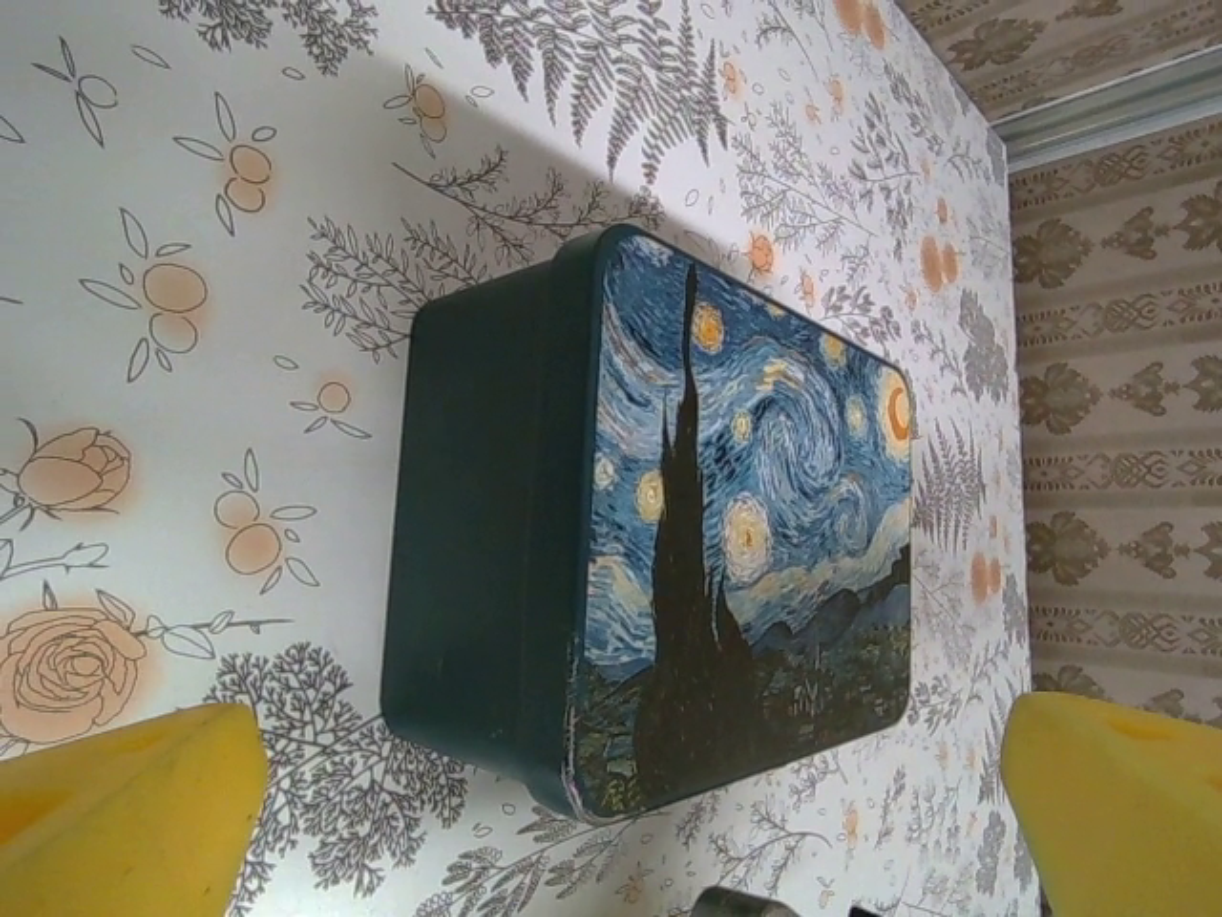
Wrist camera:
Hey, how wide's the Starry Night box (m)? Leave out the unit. 0.126
